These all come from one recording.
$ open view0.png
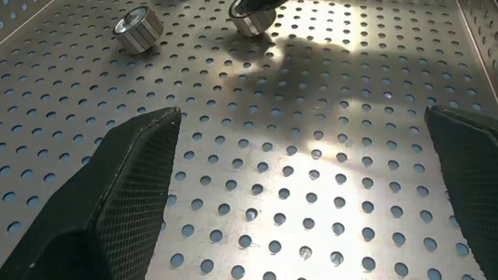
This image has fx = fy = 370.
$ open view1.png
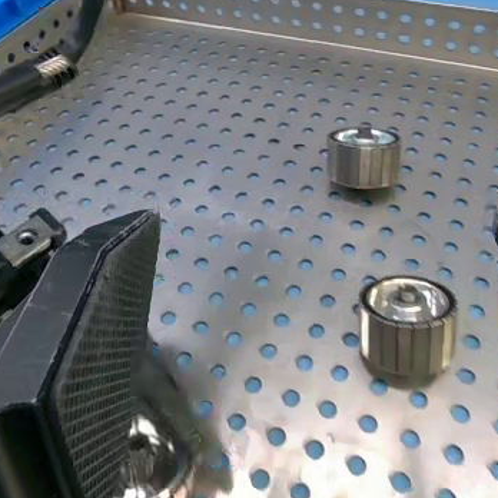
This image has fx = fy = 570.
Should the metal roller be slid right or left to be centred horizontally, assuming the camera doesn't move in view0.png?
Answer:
right
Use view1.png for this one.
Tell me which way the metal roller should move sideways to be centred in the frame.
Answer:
left
